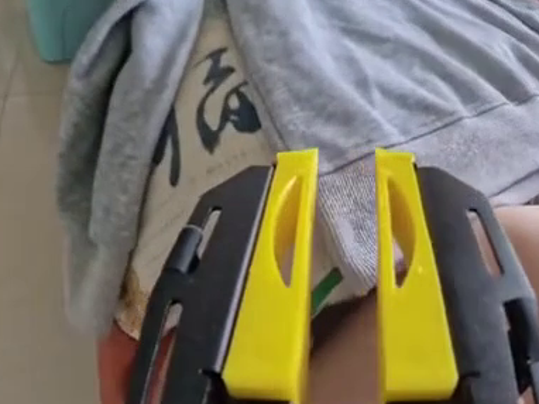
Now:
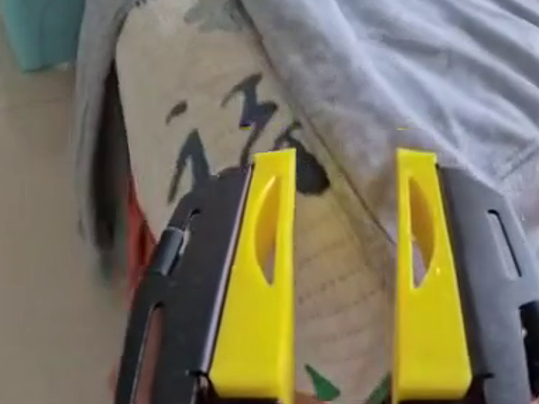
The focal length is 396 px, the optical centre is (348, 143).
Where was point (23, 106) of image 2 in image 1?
[41, 93]
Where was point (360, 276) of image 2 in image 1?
hidden
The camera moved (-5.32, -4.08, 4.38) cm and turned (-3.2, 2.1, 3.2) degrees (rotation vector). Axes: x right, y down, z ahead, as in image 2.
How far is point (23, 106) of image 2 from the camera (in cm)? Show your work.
Same point in image 1: (41, 93)
Lens distortion: too large to triangulate
Estimated depth ~ 72.7 cm
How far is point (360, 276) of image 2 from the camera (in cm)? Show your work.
Same point in image 1: hidden, so can't triangulate
Estimated depth ~ 17.0 cm
